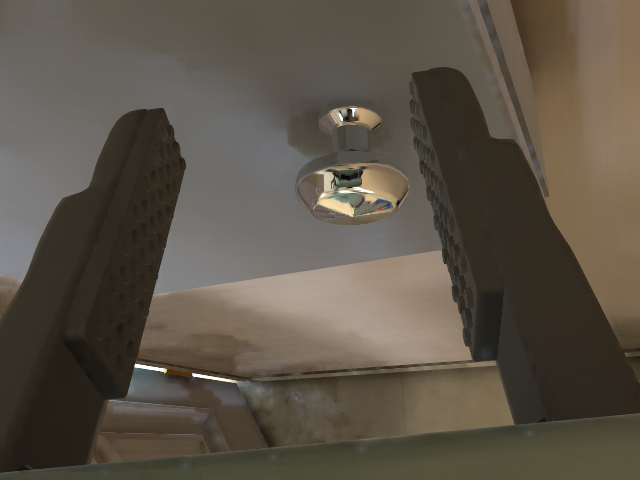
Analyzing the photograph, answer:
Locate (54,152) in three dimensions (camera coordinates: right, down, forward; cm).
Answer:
(-9.2, -3.0, 20.1)

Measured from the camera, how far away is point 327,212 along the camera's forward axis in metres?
0.171

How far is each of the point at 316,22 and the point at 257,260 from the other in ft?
0.629

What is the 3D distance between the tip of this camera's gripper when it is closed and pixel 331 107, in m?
0.045

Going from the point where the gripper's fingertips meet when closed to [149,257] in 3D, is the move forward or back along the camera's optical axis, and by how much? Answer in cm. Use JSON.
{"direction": "back", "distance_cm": 3.0}

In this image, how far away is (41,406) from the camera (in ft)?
0.232

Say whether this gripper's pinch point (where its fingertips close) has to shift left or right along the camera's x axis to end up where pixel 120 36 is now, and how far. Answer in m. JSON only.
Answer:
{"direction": "left", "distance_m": 0.044}

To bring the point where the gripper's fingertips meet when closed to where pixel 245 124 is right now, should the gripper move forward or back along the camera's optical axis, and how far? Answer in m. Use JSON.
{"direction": "forward", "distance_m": 0.054}

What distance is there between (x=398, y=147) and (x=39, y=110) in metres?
0.115

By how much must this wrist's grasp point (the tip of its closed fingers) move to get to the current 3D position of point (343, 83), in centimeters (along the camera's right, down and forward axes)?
(1.3, -1.3, 3.4)

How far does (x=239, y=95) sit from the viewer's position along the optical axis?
0.170m

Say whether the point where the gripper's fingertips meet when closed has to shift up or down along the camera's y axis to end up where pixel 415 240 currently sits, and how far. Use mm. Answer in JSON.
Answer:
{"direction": "down", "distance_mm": 32}

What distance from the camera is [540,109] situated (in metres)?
0.347

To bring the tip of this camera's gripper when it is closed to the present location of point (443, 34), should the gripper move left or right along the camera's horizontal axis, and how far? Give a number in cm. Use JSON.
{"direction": "right", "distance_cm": 3.7}

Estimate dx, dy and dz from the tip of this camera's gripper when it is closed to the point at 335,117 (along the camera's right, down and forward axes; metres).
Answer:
(0.011, -0.005, 0.044)

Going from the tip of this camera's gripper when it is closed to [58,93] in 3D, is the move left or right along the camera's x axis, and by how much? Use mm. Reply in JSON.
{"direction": "left", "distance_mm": 69}

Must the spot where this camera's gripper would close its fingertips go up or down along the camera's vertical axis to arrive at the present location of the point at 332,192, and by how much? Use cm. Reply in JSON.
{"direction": "down", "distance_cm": 1.8}

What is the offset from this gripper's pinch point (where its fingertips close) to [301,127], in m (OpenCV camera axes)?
(0.000, -0.005, 0.056)

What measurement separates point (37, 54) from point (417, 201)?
151 millimetres

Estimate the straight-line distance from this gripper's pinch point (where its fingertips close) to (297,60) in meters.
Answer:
0.029
